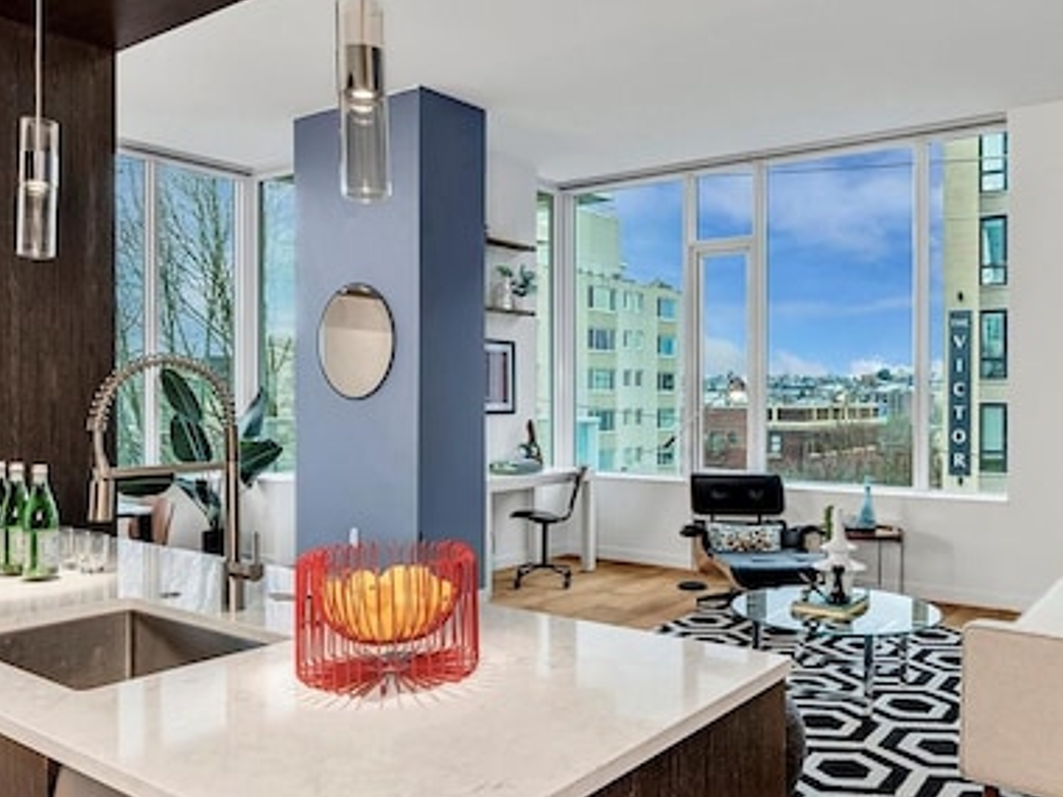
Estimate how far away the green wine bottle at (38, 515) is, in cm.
214.2
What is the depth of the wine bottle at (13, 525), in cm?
216.4
